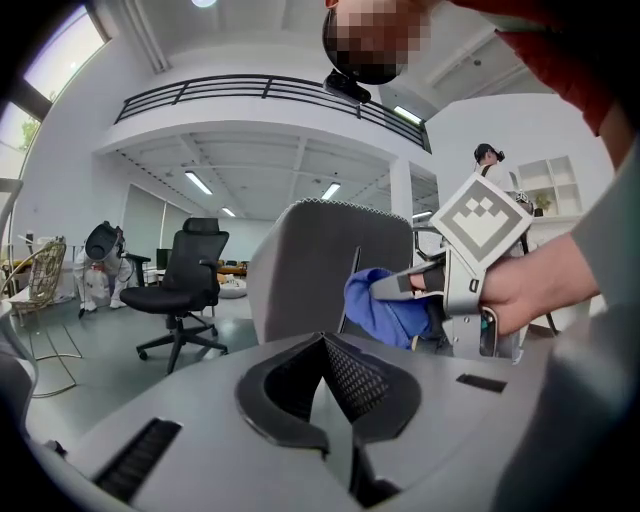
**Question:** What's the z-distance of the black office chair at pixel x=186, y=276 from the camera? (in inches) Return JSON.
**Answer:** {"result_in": 36.5}

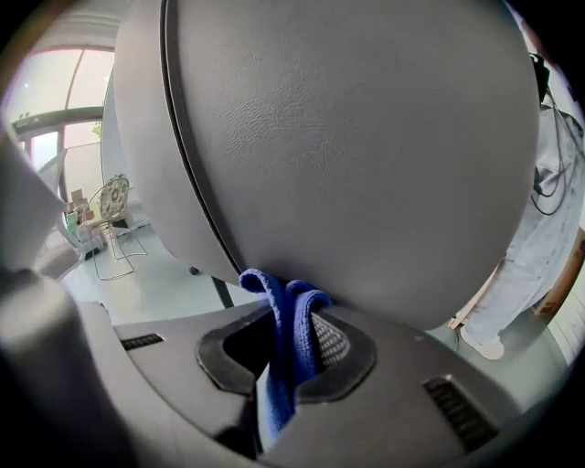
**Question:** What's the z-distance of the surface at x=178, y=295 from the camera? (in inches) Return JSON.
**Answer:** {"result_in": 25.0}

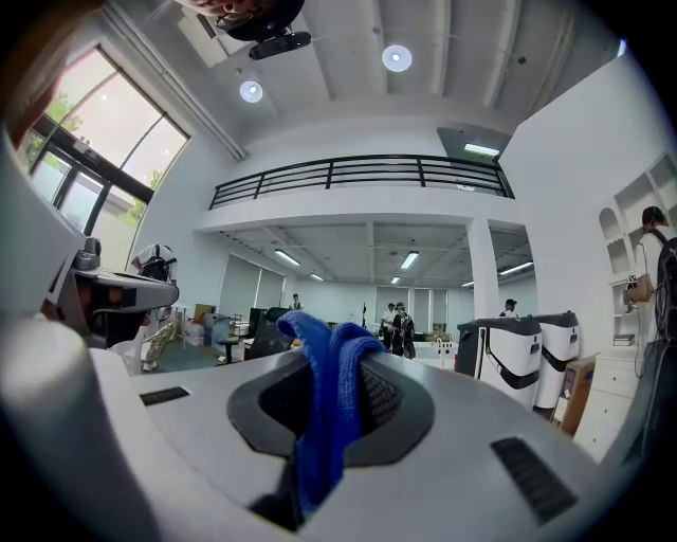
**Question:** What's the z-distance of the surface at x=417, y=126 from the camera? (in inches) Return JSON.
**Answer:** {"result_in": 99.8}

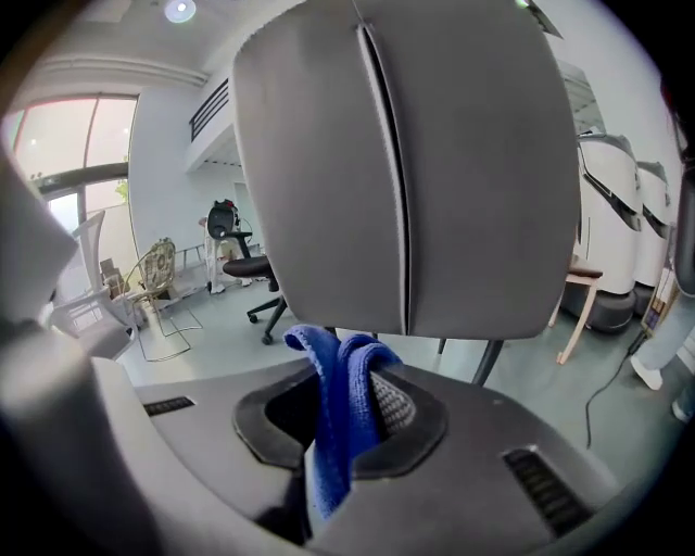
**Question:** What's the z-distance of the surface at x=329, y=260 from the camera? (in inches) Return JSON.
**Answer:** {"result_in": 7.2}

